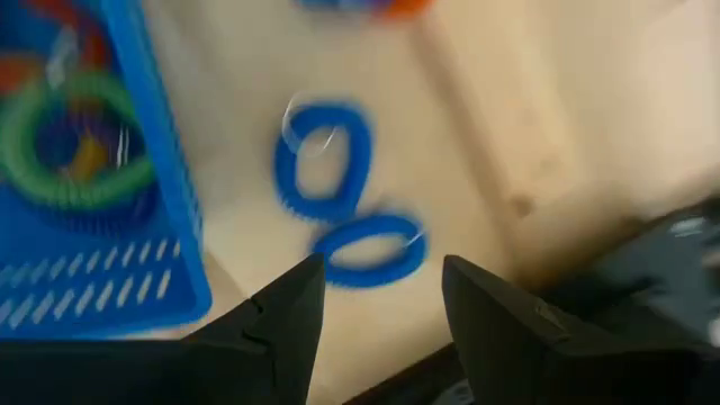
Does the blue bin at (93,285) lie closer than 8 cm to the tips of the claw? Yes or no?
no
